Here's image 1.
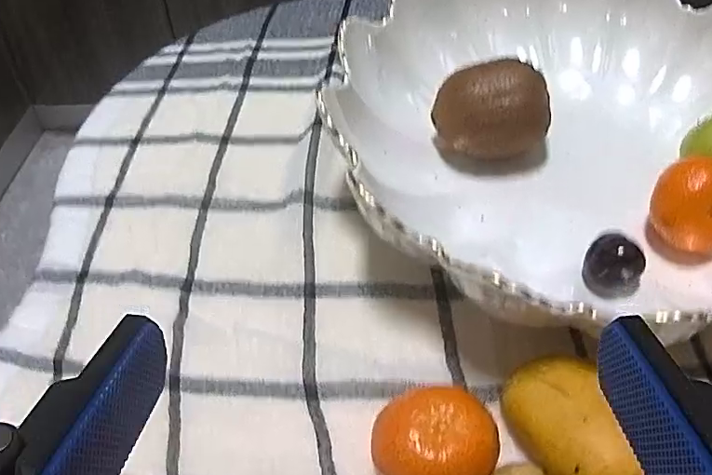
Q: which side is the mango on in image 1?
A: right
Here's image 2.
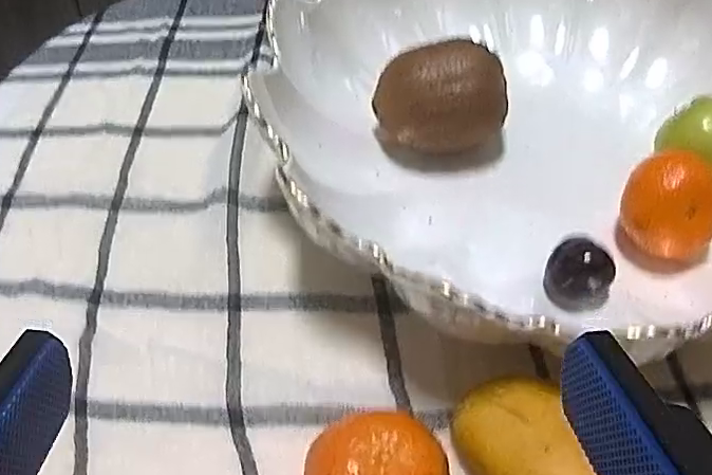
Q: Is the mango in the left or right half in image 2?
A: right
